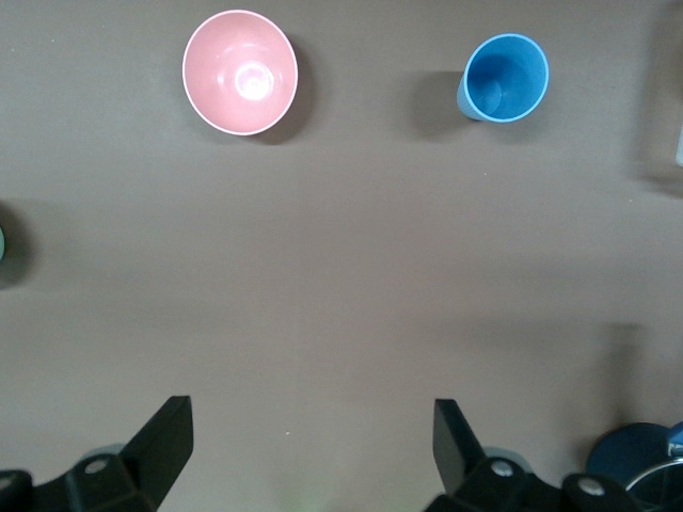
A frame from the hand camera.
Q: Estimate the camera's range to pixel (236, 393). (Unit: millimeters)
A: 622
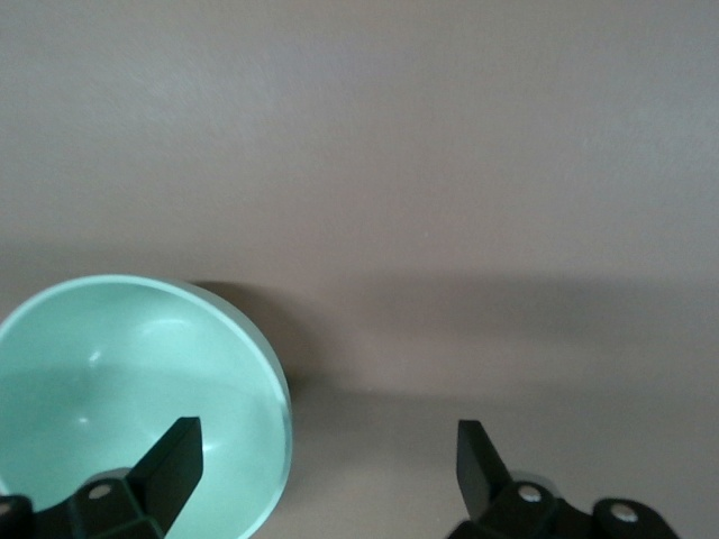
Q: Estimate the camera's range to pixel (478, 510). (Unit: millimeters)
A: 118
